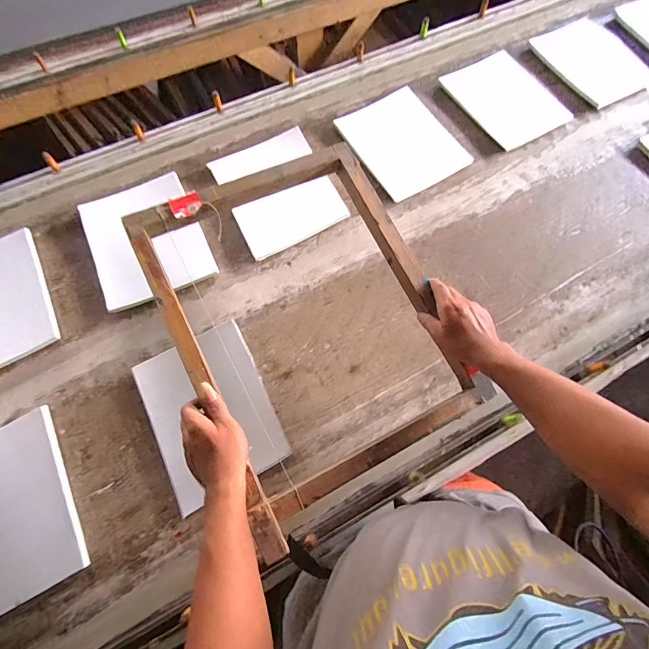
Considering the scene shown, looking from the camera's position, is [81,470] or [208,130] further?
[208,130]

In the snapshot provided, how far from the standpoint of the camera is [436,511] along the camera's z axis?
1.453ft

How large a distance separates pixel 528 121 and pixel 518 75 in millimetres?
144

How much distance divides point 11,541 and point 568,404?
0.809 m

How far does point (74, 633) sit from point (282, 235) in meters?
0.731

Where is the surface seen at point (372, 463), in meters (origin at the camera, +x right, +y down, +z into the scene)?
(0.067, 0.195, 0.532)

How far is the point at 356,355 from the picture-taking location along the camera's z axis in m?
0.705

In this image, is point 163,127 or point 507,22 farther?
point 507,22

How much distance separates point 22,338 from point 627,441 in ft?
3.068

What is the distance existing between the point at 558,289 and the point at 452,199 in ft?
0.935

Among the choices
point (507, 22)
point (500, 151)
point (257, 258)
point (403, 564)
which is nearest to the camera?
point (403, 564)

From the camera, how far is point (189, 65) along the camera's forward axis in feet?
3.589

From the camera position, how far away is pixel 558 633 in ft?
0.803

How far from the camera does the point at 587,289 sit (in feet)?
2.453

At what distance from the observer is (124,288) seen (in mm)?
725

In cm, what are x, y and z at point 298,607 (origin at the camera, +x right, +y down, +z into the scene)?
(-3.7, 39.7, 53.1)

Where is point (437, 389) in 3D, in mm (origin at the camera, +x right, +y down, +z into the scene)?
(202, 117, 681)

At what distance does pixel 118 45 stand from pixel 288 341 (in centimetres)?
94.8

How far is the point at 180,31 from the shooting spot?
102.9 centimetres

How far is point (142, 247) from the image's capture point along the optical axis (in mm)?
573

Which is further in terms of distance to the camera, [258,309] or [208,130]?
[208,130]

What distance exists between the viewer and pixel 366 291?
0.753 m

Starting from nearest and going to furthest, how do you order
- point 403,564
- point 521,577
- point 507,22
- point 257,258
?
point 521,577, point 403,564, point 257,258, point 507,22
